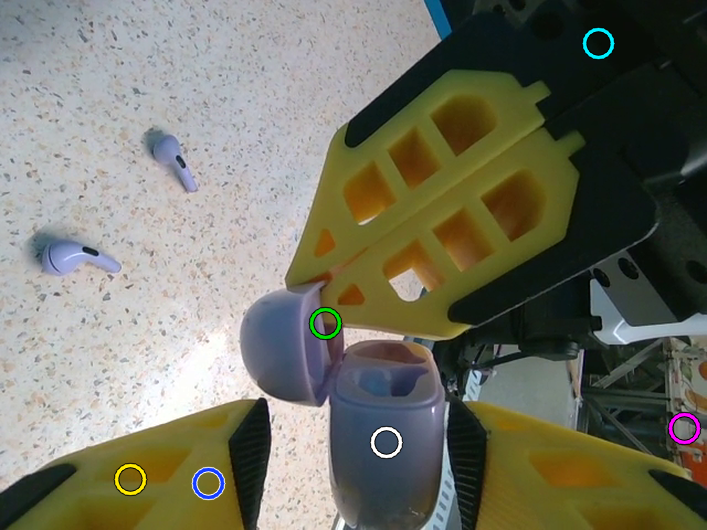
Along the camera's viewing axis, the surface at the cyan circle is 8cm out.
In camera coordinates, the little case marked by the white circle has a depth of 8cm.
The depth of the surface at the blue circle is 6cm.
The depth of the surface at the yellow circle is 7cm.
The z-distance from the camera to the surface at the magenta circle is 272cm.
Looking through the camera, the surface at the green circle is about 9cm away.
